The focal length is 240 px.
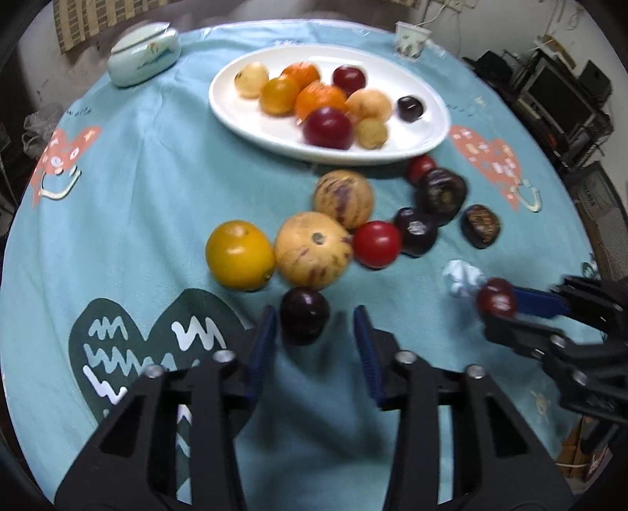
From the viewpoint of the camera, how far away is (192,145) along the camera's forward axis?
0.19m

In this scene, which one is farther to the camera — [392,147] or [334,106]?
[392,147]

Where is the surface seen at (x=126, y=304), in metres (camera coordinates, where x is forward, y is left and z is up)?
(0.123, 0.126, -0.037)

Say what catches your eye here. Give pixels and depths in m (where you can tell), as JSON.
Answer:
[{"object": "paper cup", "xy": [410, 39]}, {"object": "red tomato", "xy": [377, 244], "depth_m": 0.142}, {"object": "lidded ceramic bowl", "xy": [145, 55]}, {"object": "yellow fruit", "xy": [240, 256], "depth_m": 0.119}, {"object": "white oval plate", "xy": [251, 118], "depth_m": 0.201}, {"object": "dark plum", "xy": [304, 320], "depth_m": 0.117}]

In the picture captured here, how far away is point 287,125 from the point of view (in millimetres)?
200

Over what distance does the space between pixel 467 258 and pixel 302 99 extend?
0.19m

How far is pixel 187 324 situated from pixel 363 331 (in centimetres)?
10.2

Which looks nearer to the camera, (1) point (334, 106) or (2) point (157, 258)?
(2) point (157, 258)

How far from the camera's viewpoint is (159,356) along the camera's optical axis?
4.50 inches

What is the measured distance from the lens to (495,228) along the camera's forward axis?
6.59 inches

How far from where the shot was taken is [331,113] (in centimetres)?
15.2

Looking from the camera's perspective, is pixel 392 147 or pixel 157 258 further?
pixel 392 147

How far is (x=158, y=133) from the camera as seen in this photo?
0.19 meters

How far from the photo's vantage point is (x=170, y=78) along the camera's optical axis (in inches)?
9.27

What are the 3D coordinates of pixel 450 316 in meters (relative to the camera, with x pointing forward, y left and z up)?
(0.151, -0.099, -0.049)

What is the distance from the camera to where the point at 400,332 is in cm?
14.2

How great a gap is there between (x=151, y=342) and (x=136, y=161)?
0.16m

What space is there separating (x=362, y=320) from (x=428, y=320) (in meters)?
0.07
